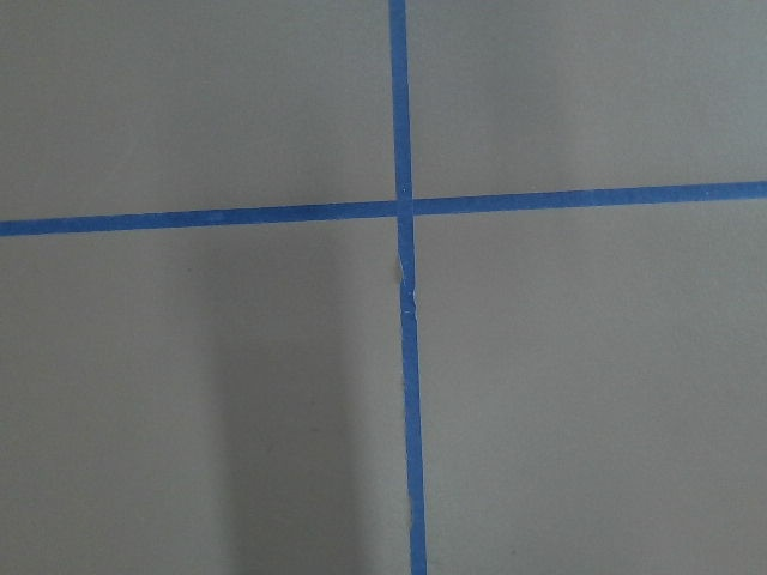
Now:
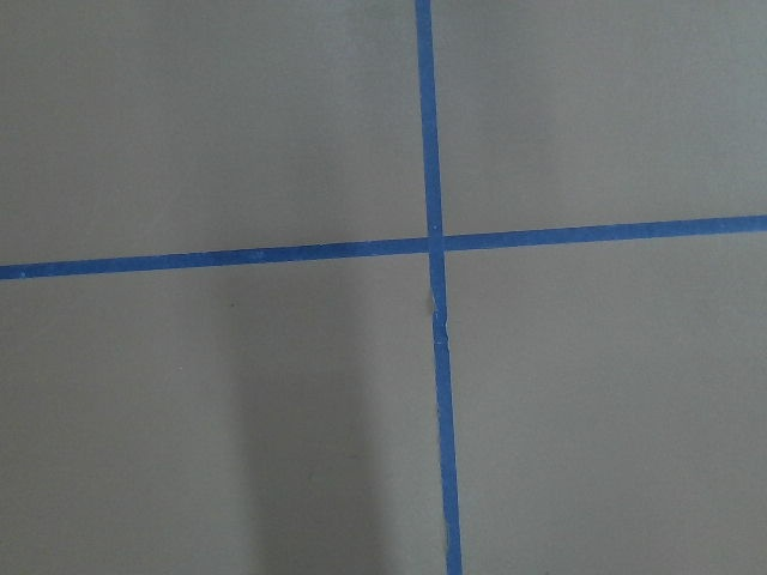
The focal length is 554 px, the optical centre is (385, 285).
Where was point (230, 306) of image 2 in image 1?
[187, 270]
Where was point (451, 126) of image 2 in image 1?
[422, 81]
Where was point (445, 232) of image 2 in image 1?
[414, 196]
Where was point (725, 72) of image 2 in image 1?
[716, 28]
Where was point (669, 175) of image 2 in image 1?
[652, 138]
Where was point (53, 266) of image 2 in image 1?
[1, 225]
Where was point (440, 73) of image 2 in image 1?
[412, 24]
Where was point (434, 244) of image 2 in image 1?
[403, 208]
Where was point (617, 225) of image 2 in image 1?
[596, 191]
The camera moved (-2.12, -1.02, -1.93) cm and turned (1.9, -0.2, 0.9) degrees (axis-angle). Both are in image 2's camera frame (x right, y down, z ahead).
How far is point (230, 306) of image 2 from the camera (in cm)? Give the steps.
Same point in image 1: (187, 270)
Lens distortion: small
With the camera's turn undone = (187, 270) rotated by (-1.9, 0.2, -0.9) degrees = (189, 291)
Shift in x = 189 - 230 = -41 px
Pixels from centre = 189 - 385 = -196 px
Depth = (focal length * move right - pixels from centre * move ahead) / shift = (554 * (-2.12) - (-196) * (-1.93)) / (-41) = (-1174.48 - 378.28) / (-41) = -1552.76 / (-41) = 37.9 cm
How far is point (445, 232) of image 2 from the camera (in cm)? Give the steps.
Same point in image 1: (414, 196)
Lens distortion: small
With the camera's turn undone = (414, 196) rotated by (-1.9, 0.2, -0.9) degrees = (415, 214)
Shift in x = 415 - 445 = -30 px
Pixels from centre = 415 - 385 = 30 px
Depth = (focal length * move right - pixels from centre * move ahead) / shift = (554 * (-2.12) - 30 * (-1.93)) / (-30) = (-1174.48 - (-57.9)) / (-30) = -1116.58 / (-30) = 37.2 cm
